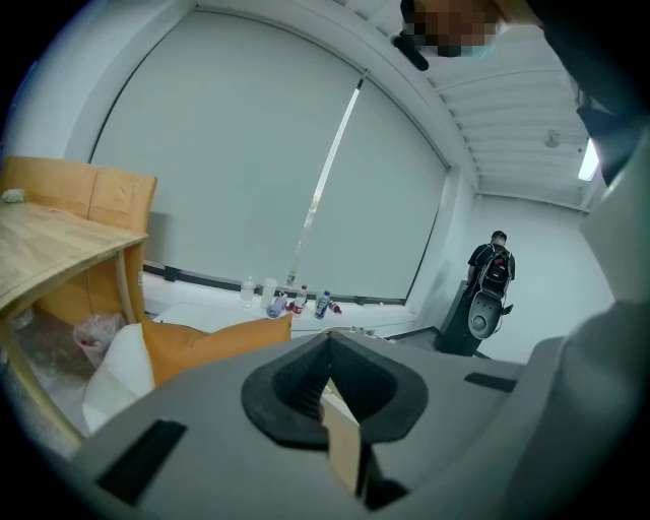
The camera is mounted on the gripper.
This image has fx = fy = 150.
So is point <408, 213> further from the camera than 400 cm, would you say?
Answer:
No.
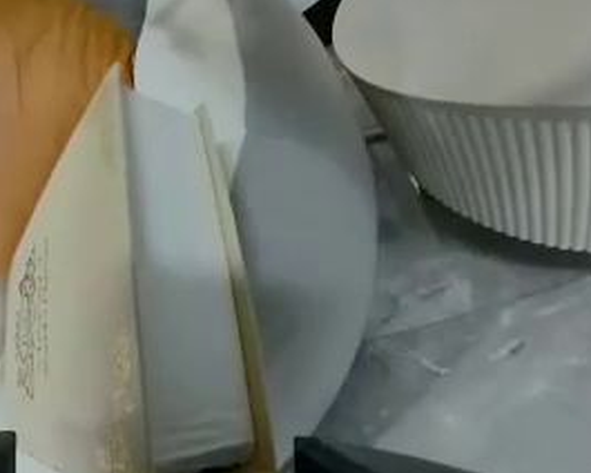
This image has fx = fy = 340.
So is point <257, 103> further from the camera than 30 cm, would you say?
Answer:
No.
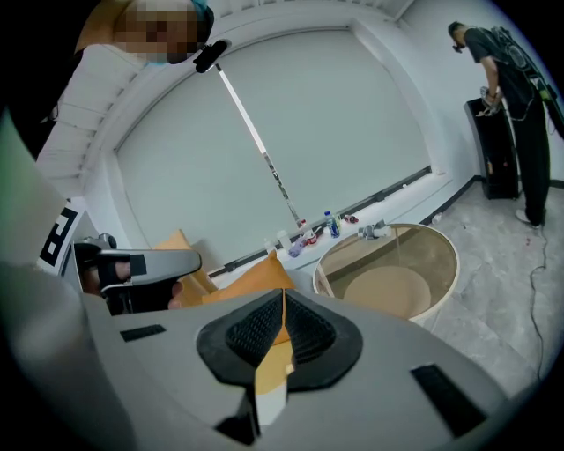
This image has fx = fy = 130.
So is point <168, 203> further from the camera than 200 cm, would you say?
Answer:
No.
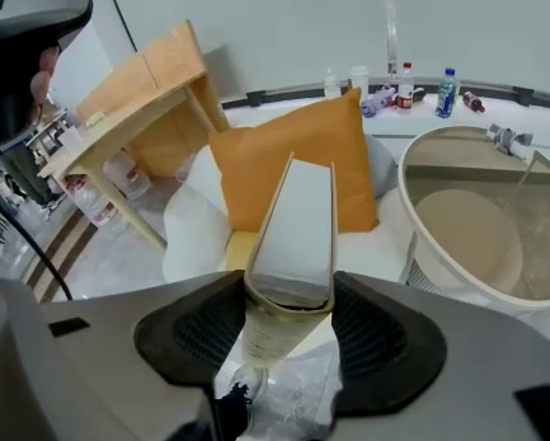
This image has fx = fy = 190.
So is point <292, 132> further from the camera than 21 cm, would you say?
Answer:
Yes.
